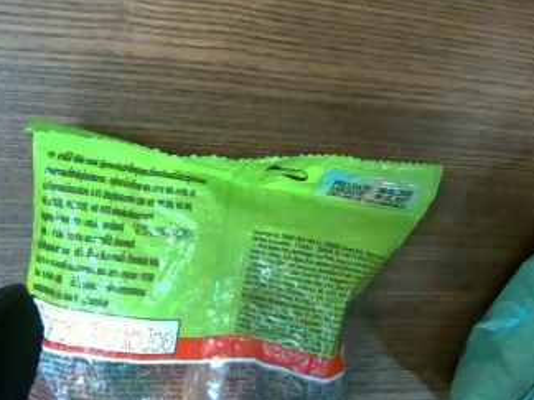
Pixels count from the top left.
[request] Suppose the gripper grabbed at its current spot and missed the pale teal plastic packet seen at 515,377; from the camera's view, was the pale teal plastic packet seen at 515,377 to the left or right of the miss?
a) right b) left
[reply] a
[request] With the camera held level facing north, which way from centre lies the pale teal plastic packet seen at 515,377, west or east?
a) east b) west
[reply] a
